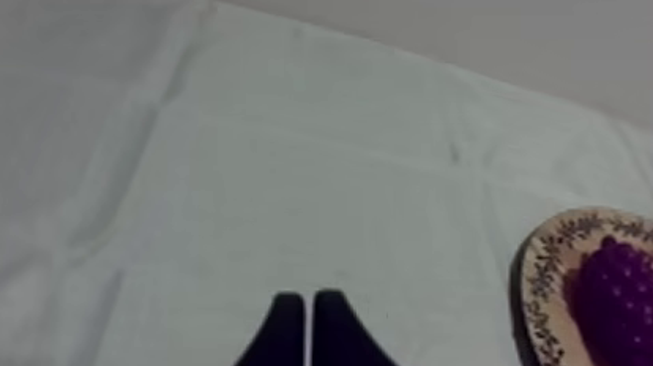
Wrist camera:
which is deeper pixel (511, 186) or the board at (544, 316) Probably pixel (511, 186).
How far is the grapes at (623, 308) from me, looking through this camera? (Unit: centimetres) Estimated at 39.0 cm.
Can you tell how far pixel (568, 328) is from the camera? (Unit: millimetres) Around 411 mm.
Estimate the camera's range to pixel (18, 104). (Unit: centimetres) Around 42.8 cm.
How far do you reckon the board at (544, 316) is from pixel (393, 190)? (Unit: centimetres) It comes to 15.5 cm.
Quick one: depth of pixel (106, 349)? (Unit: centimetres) About 30.2 cm from the camera.
